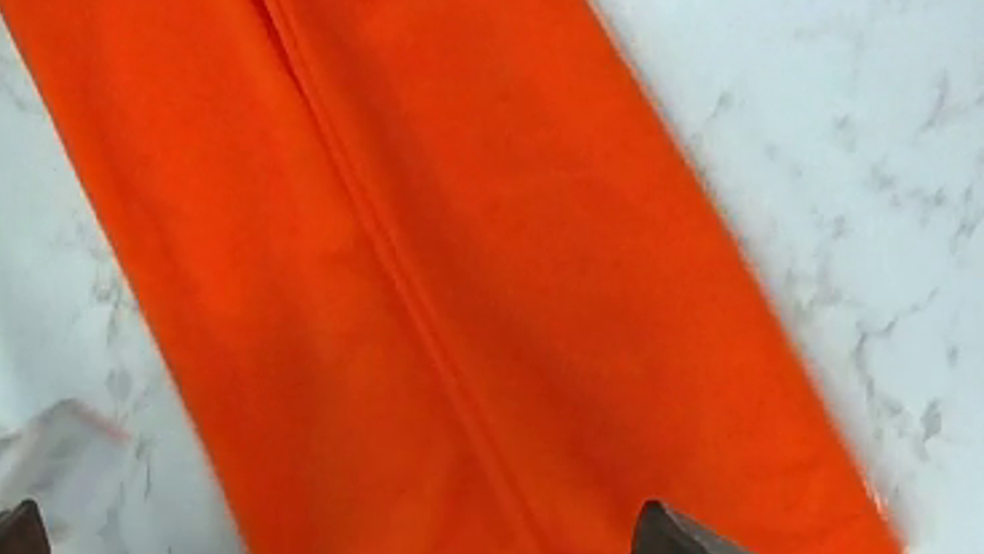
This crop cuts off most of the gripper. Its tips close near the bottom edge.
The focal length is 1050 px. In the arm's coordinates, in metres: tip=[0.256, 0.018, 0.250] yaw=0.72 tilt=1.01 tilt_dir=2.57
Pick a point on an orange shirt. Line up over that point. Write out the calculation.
Orange shirt: pixel (455, 311)
Going straight down, the gripper lands at: (604, 500)
Gap right in the image ≈ -0.051 m
Gap up in the image ≈ 0.069 m
Image right, in the arm's axes = (cos(yaw), sin(yaw)) = (cos(0.72), sin(0.72)) = (0.752, 0.659)
Image up, in the arm's axes = (-sin(yaw), cos(yaw)) = (-0.659, 0.752)
Move = gap right × image right + gap up × image up = -0.051 × (0.752, 0.659) + 0.069 × (-0.659, 0.752) = (-0.084, 0.018) m
New position = tip + move = (0.256, 0.018) + (-0.084, 0.018) = (0.172, 0.036) m
Distance to move = √((-0.084)² + 0.018²) = 0.086 m
Already lined up (within 0.02 m)? 0.086 ≥ 0.02, so no
